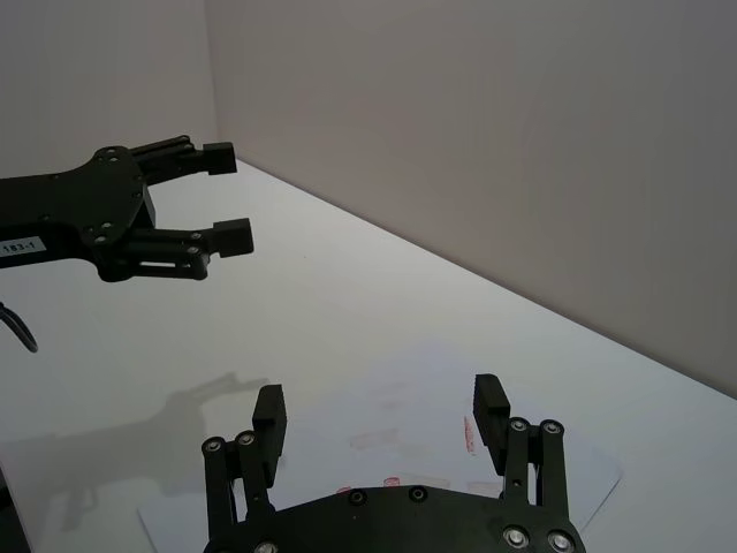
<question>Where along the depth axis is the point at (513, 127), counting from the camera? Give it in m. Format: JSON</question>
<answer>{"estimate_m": 0.472}</answer>
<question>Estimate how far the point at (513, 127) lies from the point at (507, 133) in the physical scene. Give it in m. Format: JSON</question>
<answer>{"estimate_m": 0.009}</answer>
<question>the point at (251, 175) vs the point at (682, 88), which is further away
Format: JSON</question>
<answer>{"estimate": "point at (251, 175)"}</answer>
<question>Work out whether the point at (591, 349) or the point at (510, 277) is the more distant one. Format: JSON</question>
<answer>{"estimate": "point at (510, 277)"}</answer>
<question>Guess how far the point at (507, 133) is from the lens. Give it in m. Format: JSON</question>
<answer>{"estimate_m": 0.478}</answer>
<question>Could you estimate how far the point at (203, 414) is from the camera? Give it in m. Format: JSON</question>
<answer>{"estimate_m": 0.374}</answer>
